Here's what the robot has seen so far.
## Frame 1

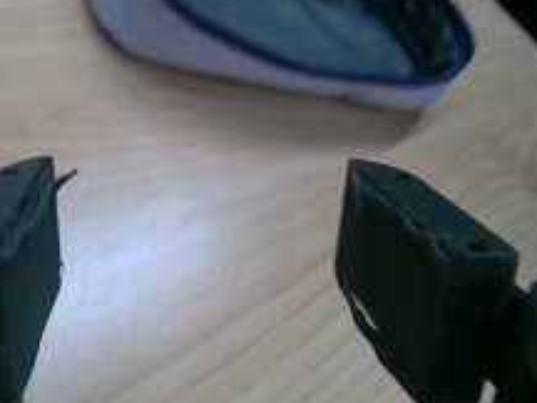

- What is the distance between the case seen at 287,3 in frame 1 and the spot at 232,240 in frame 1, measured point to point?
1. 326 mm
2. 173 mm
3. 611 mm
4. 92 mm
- 2.
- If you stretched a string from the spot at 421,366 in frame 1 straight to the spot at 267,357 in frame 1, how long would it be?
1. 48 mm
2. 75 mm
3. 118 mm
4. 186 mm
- 3.
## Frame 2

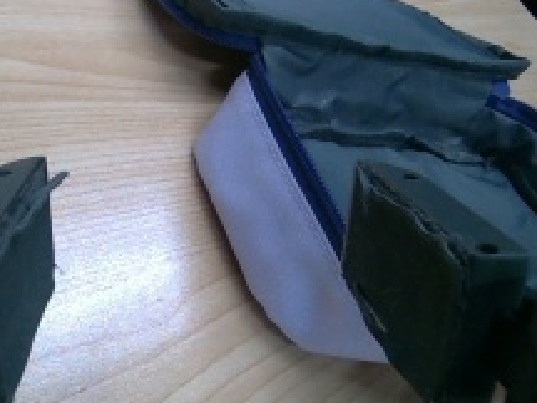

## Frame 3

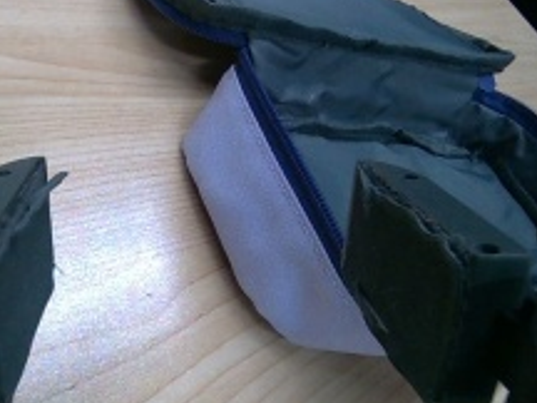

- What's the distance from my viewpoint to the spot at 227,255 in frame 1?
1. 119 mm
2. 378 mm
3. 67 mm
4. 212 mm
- 4.
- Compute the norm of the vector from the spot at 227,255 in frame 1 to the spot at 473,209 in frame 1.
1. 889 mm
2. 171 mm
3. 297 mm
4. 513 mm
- 2.
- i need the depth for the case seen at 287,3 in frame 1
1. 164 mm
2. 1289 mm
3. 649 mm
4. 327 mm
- 4.
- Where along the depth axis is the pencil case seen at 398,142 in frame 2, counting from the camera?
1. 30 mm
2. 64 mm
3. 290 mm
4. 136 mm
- 3.
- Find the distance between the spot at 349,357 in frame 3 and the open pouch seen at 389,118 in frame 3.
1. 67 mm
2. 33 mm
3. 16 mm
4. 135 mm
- 4.
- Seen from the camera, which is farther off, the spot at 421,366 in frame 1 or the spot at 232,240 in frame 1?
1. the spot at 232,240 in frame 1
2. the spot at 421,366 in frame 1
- 1.
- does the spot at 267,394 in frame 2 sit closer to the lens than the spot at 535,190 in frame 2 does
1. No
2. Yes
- 2.
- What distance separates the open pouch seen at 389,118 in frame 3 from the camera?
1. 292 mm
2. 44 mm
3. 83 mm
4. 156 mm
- 1.
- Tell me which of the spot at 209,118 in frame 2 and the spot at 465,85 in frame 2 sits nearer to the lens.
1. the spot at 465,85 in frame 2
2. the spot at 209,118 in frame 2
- 2.
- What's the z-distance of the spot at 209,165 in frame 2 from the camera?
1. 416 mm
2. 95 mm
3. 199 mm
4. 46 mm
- 3.
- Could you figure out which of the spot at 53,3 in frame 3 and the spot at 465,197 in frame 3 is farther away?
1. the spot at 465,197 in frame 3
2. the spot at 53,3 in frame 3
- 1.
